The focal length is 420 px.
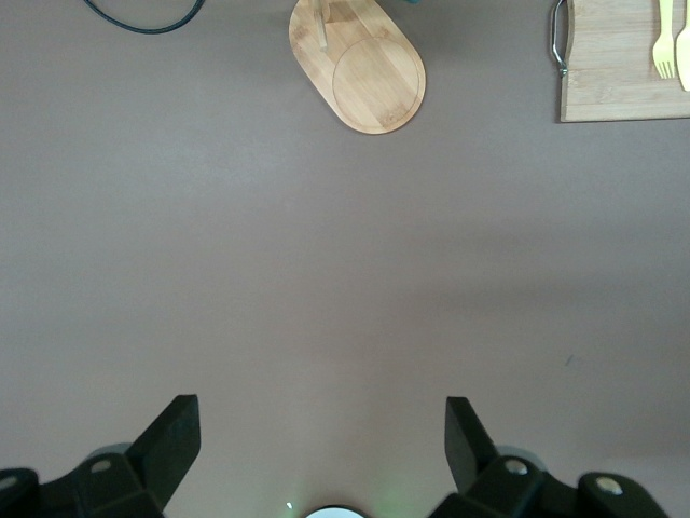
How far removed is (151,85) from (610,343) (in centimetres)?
78.8

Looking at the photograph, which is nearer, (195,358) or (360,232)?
(360,232)

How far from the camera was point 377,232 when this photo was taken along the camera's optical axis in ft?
2.044

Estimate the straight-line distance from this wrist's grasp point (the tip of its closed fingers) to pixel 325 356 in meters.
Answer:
0.503

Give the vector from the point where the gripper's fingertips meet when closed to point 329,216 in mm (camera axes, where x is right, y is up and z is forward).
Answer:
(-18, 132, 457)

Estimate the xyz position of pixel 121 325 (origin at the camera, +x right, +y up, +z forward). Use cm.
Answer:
(-36.1, -9.8, 66.0)

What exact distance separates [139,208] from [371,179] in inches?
13.81

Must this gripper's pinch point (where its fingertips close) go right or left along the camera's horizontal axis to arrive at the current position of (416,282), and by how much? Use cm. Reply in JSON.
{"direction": "right", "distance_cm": 11.4}

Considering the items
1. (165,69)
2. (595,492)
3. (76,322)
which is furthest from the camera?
(76,322)

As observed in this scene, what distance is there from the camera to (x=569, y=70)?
56.2 centimetres

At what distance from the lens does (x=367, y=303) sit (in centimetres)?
64.2

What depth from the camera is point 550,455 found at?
67.9 cm

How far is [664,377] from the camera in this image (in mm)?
650

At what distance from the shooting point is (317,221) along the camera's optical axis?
0.623 m

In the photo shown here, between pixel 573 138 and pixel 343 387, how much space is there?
505 mm

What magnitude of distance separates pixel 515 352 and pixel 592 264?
174 mm

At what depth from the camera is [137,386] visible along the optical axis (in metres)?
0.677

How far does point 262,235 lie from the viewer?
62.9 cm

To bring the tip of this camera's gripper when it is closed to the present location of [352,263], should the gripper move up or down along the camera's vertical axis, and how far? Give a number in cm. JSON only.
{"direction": "up", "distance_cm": 6.2}

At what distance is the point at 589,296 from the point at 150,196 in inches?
26.73

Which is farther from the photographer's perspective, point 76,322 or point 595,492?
point 76,322

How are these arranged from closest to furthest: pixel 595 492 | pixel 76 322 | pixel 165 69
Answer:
1. pixel 595 492
2. pixel 165 69
3. pixel 76 322

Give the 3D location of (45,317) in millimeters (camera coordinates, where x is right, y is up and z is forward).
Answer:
(-483, -86, 661)

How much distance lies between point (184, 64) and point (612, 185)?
2.095 feet

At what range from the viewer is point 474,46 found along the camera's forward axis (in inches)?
22.58

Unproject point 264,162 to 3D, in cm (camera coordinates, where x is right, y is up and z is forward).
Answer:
(-12.2, 14.8, 61.0)

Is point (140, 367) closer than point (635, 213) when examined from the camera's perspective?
No
